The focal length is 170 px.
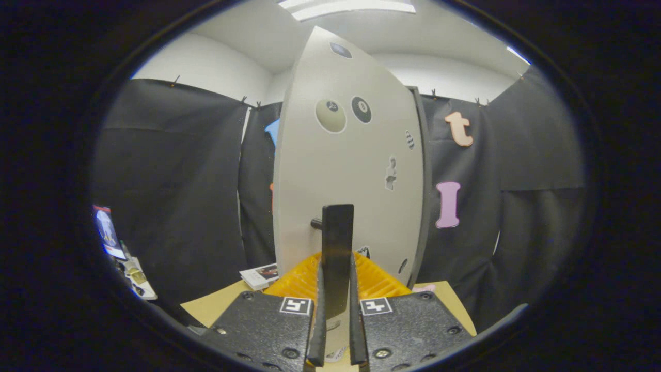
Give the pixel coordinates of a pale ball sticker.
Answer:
(330, 115)

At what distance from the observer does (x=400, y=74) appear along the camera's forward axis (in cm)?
110.5

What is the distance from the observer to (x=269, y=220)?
3.567ft

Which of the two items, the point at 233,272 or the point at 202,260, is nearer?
the point at 202,260

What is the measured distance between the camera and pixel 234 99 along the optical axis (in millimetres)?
993

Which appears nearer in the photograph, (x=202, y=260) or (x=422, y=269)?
(x=202, y=260)

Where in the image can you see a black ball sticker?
(361, 109)

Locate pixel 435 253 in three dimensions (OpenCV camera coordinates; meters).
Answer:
(0.686, 0.477, 0.947)

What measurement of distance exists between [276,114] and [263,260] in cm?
129.3

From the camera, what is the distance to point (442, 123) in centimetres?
90.1

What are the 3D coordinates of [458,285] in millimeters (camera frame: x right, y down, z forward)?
(966, 837, 859)

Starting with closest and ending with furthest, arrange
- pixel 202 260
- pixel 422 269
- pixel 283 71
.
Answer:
1. pixel 202 260
2. pixel 422 269
3. pixel 283 71

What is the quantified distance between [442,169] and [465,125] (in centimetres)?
44.9

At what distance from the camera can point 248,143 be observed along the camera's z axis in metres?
1.15

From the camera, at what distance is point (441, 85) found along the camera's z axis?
0.96m

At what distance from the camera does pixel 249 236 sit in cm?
112.0

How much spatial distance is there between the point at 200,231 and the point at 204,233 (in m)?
0.03

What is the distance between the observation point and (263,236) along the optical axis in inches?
43.09

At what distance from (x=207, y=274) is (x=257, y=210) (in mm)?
695

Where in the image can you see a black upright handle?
(338, 242)
